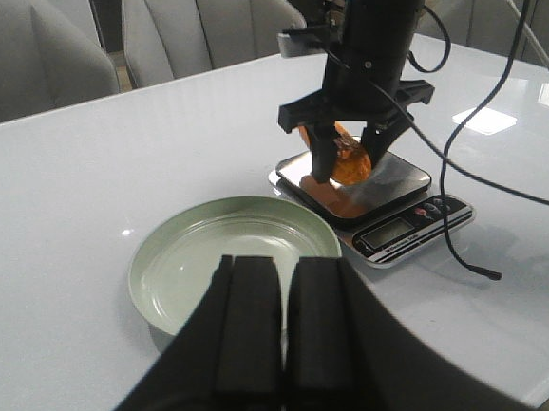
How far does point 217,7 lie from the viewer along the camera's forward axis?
1.203 meters

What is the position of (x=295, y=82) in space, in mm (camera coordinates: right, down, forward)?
(41, -234, 873)

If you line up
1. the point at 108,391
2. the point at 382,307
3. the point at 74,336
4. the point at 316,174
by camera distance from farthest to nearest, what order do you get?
1. the point at 316,174
2. the point at 74,336
3. the point at 108,391
4. the point at 382,307

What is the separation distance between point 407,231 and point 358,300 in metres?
0.390

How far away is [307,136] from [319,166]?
1.27 inches

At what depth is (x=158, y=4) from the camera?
1131mm

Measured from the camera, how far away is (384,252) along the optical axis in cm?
44.3

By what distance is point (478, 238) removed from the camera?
1.591ft

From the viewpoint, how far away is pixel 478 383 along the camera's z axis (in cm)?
6.6

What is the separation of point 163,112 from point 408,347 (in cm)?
77.2

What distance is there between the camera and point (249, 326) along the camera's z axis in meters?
0.087

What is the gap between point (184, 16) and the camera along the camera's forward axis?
117.8cm

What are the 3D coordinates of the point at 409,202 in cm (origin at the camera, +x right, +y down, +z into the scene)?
(14.6, -0.3, 50.1)

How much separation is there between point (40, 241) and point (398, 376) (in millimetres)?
538

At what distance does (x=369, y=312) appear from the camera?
88 millimetres

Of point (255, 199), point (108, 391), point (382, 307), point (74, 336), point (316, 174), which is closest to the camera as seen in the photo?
point (382, 307)

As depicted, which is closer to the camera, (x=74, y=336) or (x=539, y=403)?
(x=539, y=403)

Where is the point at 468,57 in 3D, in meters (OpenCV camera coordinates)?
(0.394, -0.301, 0.929)

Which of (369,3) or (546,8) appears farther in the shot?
(546,8)

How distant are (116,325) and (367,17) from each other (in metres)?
0.335

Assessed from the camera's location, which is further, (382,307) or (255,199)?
(255,199)

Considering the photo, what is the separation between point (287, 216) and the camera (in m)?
0.503

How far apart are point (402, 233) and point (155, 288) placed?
0.242 metres
